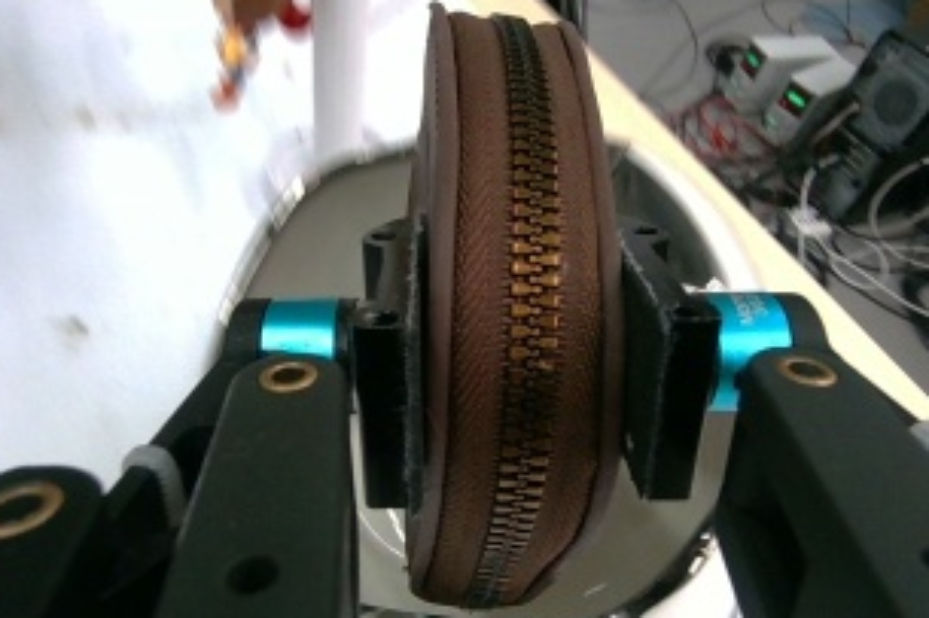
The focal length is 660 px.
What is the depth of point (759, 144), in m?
1.527
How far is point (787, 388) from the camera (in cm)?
7.2
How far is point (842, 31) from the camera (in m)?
2.004
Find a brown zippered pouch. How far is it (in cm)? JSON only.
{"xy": [513, 196], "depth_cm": 9.2}
